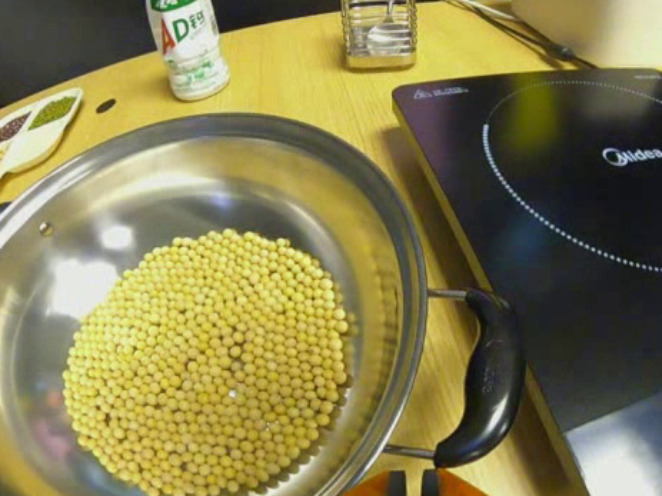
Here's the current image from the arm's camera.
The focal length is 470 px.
Distance (the drink bottle seen at (188, 22), the induction cooktop seen at (658, 272)) - 44.9 cm.
depth difference (the drink bottle seen at (188, 22) farther than the induction cooktop seen at (658, 272)) - 20.3 cm.
camera depth of the pot seen at (170, 336) - 24.0 cm.
